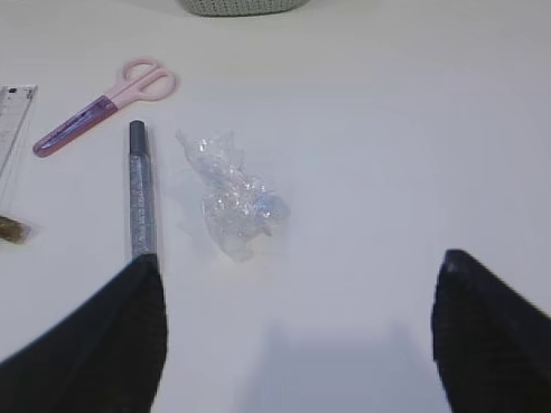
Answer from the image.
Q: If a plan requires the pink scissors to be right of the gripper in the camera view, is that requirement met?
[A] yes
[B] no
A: B
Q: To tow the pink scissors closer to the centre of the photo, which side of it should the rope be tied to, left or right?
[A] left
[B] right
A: B
